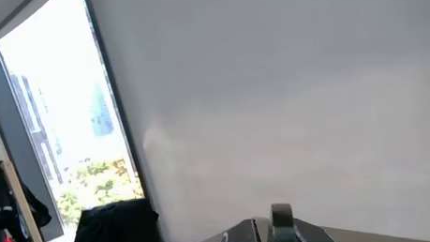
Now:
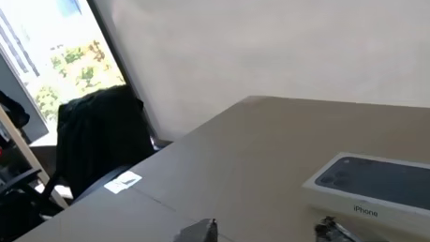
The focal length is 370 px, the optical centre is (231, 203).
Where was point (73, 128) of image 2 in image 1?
[91, 231]
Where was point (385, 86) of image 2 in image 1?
[372, 218]
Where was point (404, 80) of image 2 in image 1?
[387, 214]
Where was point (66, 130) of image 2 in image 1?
[85, 233]
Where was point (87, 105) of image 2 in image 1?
[108, 212]
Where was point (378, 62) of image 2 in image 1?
[365, 197]
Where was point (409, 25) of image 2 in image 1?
[389, 171]
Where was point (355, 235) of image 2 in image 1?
on the gripper
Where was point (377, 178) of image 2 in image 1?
out of view
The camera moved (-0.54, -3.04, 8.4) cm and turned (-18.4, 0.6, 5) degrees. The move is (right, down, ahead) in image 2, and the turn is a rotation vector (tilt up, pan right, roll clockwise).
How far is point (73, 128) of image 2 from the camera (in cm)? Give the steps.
Same point in image 1: (91, 231)
Lens distortion: small
With the camera's turn undone = (91, 231) rotated by (18.4, -0.6, -5) degrees = (81, 123)
Parallax in x = 81 - 73 = 8 px, too small to triangulate
Depth ≈ 123.6 cm
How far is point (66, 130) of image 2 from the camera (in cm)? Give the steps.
Same point in image 1: (85, 233)
Lens distortion: small
With the camera's turn undone = (85, 233) rotated by (18.4, -0.6, -5) degrees = (75, 126)
Parallax in x = 75 - 66 = 9 px, too small to triangulate
Depth ≈ 125.9 cm
